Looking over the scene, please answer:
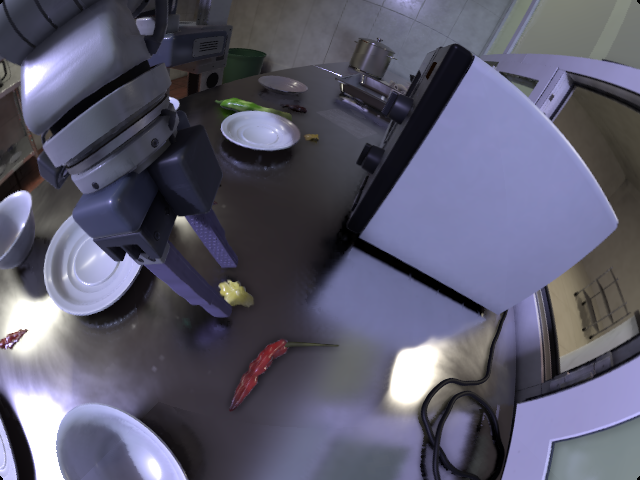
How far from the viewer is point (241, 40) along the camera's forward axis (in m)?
1.858

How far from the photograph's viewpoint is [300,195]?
0.336 meters

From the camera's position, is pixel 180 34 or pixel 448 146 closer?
pixel 448 146

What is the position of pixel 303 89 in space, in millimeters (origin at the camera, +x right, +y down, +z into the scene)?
(-46, -421, 578)

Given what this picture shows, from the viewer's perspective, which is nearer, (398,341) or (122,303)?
(122,303)

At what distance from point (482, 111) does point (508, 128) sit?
0.029 meters

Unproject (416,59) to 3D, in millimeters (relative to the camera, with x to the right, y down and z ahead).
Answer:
(818, -1529, 1508)

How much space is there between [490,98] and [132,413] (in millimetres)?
403

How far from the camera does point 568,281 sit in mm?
2537

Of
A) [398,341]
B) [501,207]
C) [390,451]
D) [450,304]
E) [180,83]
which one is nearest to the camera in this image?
[390,451]

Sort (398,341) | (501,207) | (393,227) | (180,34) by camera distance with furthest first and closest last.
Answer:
(180,34) → (393,227) → (398,341) → (501,207)

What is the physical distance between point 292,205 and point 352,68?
50.56 inches

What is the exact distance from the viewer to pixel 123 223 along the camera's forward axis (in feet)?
0.241

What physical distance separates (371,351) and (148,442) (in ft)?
0.759

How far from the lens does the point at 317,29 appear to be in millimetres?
1600

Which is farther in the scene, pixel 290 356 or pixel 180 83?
pixel 180 83

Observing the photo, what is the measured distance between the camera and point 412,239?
0.901ft

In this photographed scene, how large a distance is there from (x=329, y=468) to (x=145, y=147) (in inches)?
10.40

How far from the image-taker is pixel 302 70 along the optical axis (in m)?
0.791

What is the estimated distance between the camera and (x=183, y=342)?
178 mm

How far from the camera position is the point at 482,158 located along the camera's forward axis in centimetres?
17.7

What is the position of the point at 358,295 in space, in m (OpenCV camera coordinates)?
(0.044, 0.064, 0.267)

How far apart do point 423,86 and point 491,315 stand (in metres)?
0.358
